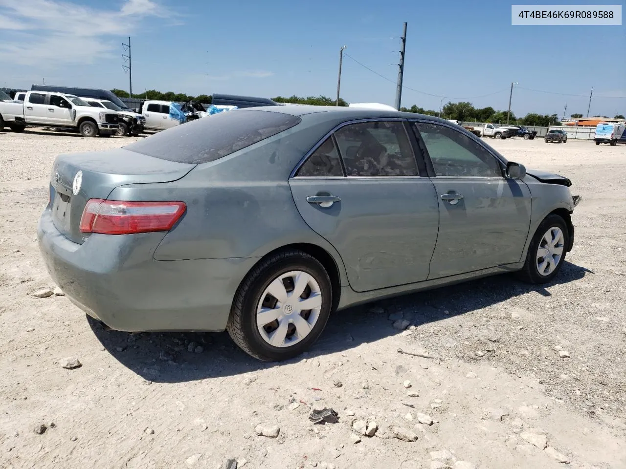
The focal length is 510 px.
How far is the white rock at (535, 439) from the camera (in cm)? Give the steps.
Endpoints: (521, 432), (546, 447)
Actual size ≈ 14.7 cm
Size in pixels = √((546 - 521)² + (447 - 432)²) = 29 px
Distance from the camera = focal length · actual size / size in pixels = 510 · 14.7 / 29 = 258.5 cm
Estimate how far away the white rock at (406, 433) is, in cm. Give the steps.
Endpoints: (392, 429), (417, 438)
Actual size ≈ 13.6 cm
Size in pixels = √((417 - 392)² + (438 - 429)²) = 27 px
Distance from the camera = focal length · actual size / size in pixels = 510 · 13.6 / 27 = 256.9 cm
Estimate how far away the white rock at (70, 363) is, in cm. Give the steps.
Endpoints: (60, 365), (82, 363)
Actual size ≈ 13.3 cm
Size in pixels = √((82 - 60)² + (365 - 363)²) = 22 px
Distance from the camera = focal length · actual size / size in pixels = 510 · 13.3 / 22 = 308.3 cm
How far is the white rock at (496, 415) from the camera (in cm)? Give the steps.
Endpoints: (486, 412), (507, 414)
Actual size ≈ 11.7 cm
Size in pixels = √((507 - 486)² + (414 - 412)²) = 21 px
Distance from the camera = focal length · actual size / size in pixels = 510 · 11.7 / 21 = 284.1 cm
